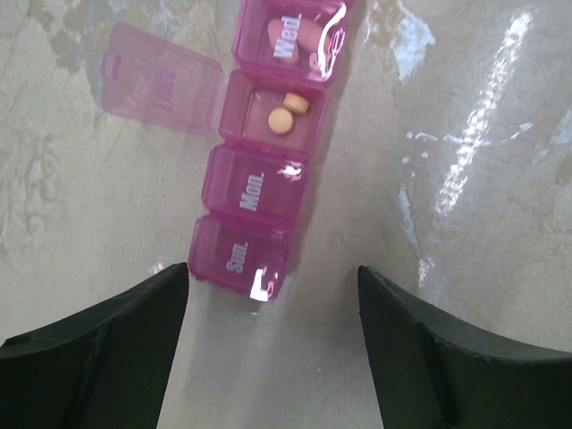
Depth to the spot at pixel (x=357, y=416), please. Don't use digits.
sixteen centimetres
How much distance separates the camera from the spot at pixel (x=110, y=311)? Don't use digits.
nine centimetres
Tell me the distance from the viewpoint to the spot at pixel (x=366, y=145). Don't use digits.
fourteen centimetres
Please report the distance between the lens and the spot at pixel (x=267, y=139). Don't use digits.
fifteen centimetres
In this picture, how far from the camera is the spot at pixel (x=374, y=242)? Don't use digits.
fifteen centimetres
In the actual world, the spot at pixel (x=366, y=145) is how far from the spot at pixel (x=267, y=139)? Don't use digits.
four centimetres
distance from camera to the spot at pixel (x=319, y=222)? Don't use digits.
fifteen centimetres
